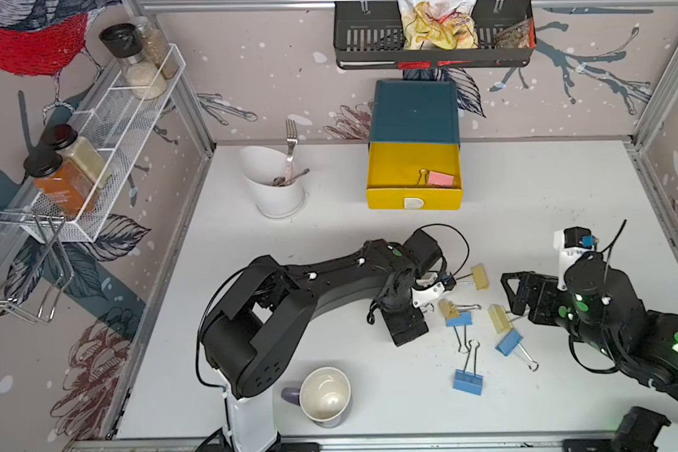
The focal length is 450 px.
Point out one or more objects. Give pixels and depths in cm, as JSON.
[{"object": "yellow top drawer", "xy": [398, 173], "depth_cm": 94.9}, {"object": "white wire spice rack", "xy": [121, 119], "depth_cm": 84.2}, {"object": "white spice jar black lid", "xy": [124, 40], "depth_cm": 78.6}, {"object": "teal mini drawer cabinet", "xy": [403, 110], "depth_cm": 98.7}, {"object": "beige spice jar black lid", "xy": [80, 150], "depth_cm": 67.7}, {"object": "clear spice jar", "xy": [155, 44], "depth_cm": 86.2}]
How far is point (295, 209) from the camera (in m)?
1.069
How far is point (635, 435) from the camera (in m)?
0.660
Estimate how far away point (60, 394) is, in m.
0.765
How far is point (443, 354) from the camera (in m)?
0.870
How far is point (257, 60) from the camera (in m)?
1.096
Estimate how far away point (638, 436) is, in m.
0.656
